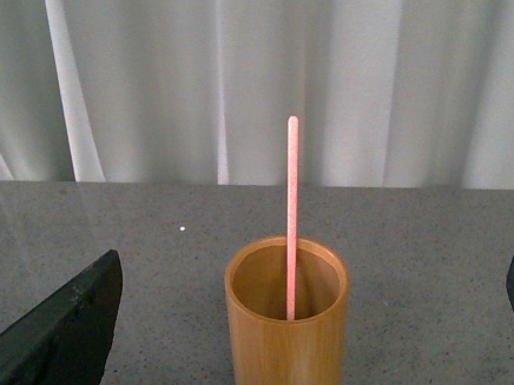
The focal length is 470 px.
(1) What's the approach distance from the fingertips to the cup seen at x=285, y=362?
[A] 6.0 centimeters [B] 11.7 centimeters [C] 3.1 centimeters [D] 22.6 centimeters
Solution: [B] 11.7 centimeters
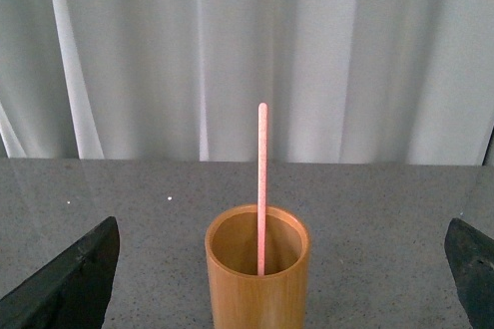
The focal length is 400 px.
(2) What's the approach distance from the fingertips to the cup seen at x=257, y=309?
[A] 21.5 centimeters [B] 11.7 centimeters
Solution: [B] 11.7 centimeters
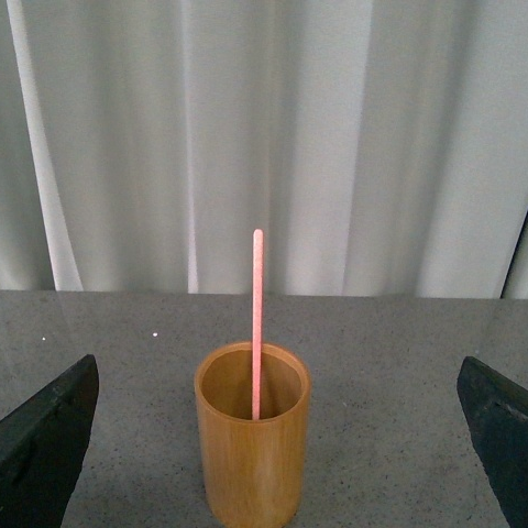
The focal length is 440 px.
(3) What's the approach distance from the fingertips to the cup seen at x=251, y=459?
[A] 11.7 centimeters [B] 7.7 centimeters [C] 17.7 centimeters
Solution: [A] 11.7 centimeters
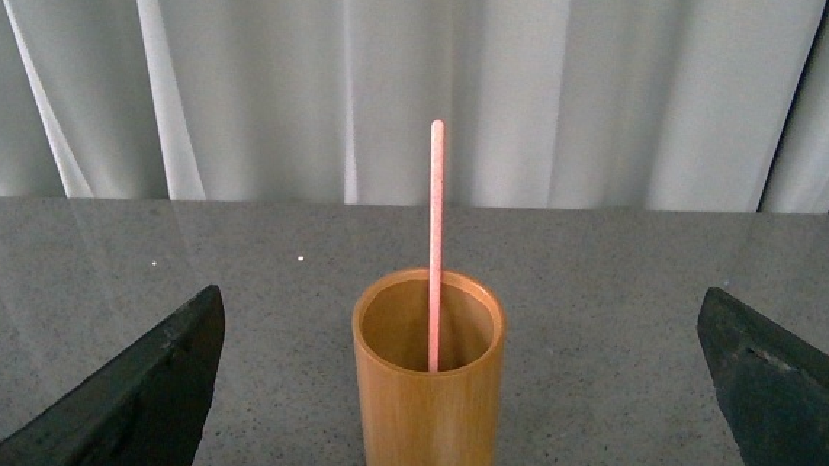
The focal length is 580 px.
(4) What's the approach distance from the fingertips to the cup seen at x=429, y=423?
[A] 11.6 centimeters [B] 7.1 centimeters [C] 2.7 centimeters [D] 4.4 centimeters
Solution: [A] 11.6 centimeters
